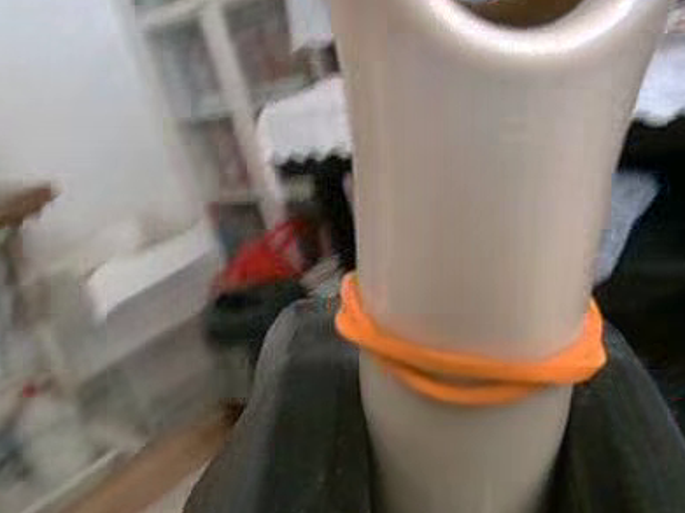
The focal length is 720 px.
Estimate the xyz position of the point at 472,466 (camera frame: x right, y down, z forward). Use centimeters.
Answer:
(1.2, 1.9, 6.2)

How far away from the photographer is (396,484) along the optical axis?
2.61 inches

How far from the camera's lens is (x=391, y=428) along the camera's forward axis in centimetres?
6.4

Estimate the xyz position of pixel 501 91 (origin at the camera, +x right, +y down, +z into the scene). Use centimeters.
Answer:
(1.5, -1.5, 6.7)

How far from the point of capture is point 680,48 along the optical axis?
89.9 centimetres

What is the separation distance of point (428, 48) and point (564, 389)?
0.033 metres

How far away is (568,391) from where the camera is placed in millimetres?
63

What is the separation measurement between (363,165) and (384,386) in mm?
20

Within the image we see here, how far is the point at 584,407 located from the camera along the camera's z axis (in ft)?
0.230

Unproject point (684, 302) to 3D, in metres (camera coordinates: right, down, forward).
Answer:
(0.475, 0.063, 0.964)

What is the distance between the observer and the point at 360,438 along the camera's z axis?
0.223 ft

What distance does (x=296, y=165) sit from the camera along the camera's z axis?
140.8cm

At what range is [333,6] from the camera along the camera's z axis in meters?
0.071

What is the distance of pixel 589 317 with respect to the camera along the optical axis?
0.062 m
